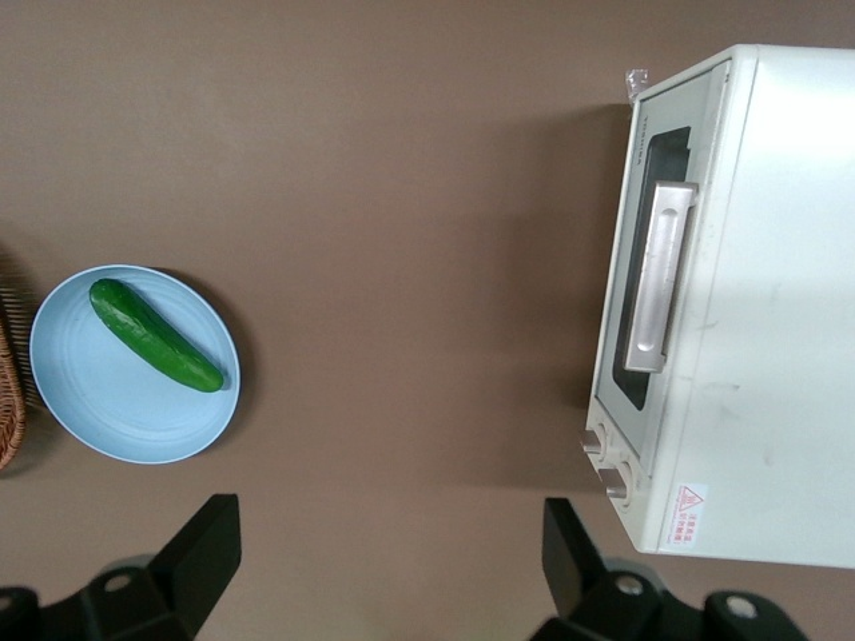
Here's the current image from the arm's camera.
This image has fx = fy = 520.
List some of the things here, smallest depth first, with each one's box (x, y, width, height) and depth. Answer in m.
white toaster oven: [582, 45, 273, 523], 0.360 m
green cucumber: [90, 279, 134, 114], 0.521 m
brown wicker basket: [0, 318, 25, 151], 0.562 m
light blue plate: [31, 264, 209, 199], 0.575 m

